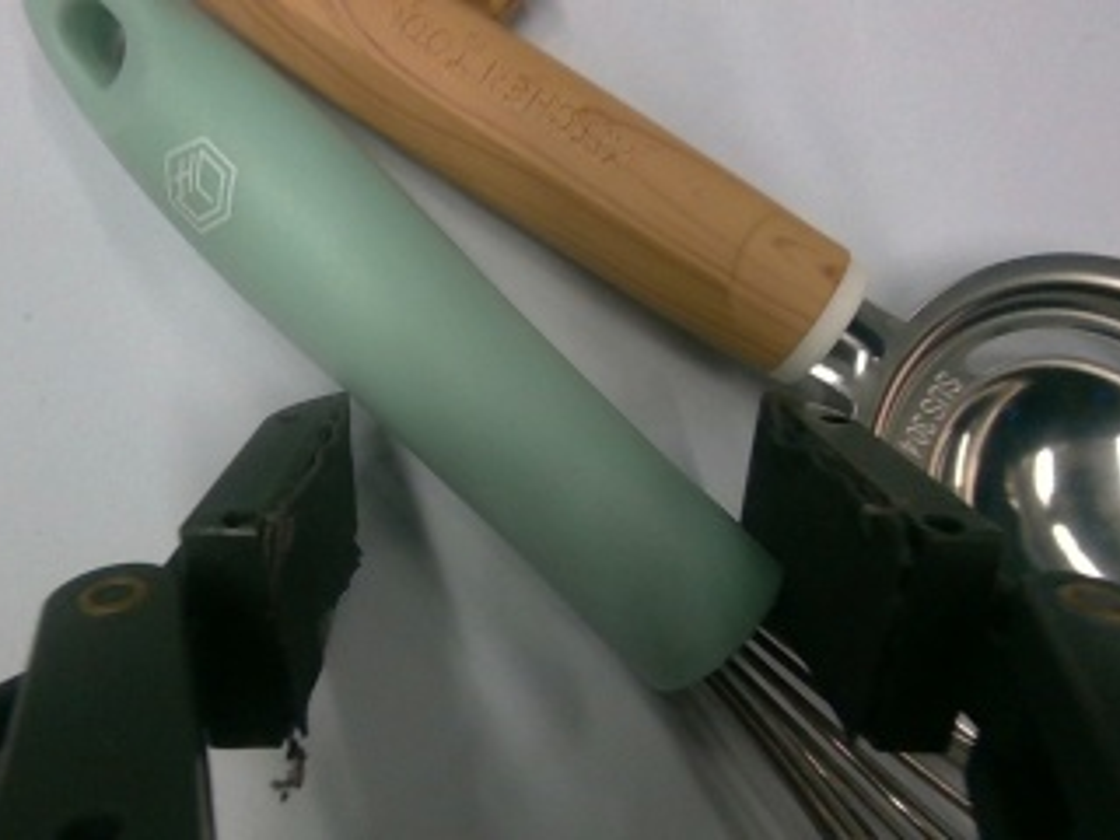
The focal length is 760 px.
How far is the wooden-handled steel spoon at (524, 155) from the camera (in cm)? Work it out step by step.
Actual size ≈ 2.2 cm
Edges: (490, 208), (578, 73)
Size in pixels = sqrt((578 - 490)^2 + (208 - 73)^2) = 161 px
Distance from the camera = focal length * actual size / size in pixels = 760 * 2.2 / 161 = 10.4 cm
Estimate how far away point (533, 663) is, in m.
0.110
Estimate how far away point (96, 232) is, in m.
0.113
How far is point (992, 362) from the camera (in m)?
0.112
